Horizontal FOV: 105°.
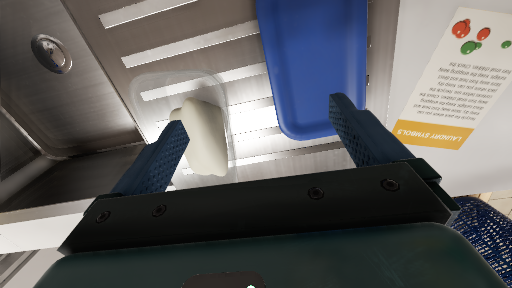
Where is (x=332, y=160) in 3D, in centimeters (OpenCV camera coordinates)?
(10.9, 2.4, 28.2)

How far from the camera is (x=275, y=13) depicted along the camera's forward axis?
0.601 ft

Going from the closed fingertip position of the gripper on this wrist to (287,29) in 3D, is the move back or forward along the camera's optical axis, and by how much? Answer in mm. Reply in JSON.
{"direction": "forward", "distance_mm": 37}

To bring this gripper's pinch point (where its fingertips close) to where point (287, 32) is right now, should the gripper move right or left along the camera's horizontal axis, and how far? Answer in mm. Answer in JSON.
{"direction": "right", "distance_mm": 32}

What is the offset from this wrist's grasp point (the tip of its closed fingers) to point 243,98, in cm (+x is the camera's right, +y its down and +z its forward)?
(-1.4, -3.6, 8.8)

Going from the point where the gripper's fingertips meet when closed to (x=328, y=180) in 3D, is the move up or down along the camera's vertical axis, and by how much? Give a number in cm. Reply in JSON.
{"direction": "down", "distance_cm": 3.1}

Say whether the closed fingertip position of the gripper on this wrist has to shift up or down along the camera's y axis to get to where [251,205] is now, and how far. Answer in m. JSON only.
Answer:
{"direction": "down", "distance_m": 0.038}

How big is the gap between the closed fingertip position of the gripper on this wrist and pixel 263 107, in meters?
0.096

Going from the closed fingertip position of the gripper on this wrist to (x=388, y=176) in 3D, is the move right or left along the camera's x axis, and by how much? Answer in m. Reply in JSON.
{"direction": "right", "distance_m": 0.041}

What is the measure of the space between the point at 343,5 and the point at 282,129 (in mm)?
130

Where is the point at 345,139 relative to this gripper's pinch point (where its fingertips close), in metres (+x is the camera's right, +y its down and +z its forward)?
(0.054, 0.017, -0.035)

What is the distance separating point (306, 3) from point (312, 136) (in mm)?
133

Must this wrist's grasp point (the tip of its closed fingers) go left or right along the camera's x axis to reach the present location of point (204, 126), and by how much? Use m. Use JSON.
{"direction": "left", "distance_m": 0.054}

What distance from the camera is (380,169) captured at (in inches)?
2.42

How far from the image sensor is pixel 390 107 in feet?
0.790

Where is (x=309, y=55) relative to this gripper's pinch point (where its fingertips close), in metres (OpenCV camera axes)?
(0.055, -0.069, 0.047)

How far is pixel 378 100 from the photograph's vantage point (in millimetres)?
235

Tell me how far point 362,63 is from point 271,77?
3.56 inches

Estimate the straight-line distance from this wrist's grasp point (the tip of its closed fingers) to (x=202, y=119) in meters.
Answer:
0.082

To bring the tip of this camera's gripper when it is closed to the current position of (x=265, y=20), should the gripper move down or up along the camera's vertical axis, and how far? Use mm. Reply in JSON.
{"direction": "up", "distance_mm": 95}
